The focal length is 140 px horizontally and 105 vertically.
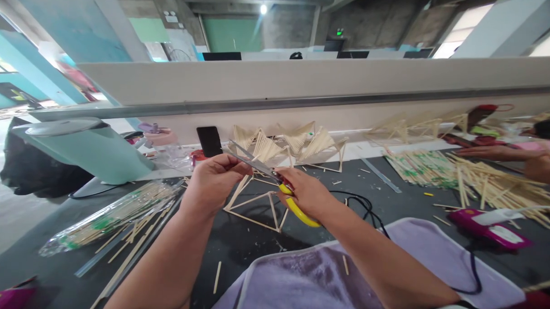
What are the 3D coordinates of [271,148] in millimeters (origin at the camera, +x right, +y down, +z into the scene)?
(-14, -27, 507)

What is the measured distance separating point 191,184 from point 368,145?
75.6cm

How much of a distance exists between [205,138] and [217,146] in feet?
0.198

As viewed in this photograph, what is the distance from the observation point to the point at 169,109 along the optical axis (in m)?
0.417

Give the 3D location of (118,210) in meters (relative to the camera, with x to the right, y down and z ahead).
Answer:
(-0.392, 0.186, 0.333)

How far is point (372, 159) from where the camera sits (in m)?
0.600

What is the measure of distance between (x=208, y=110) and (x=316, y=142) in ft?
1.320

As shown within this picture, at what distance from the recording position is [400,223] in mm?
364

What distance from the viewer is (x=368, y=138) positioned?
0.754m

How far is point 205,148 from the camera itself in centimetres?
57.6

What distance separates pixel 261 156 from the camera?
1.624ft

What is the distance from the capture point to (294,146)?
1.986 feet

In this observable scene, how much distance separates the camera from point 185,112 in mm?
423

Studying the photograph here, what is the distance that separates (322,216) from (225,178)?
0.525ft

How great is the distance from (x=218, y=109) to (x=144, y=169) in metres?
0.382

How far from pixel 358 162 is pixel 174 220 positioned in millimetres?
619

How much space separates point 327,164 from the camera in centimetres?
56.6

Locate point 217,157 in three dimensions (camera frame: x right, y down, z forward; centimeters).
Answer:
(-8.4, 0.6, 20.2)
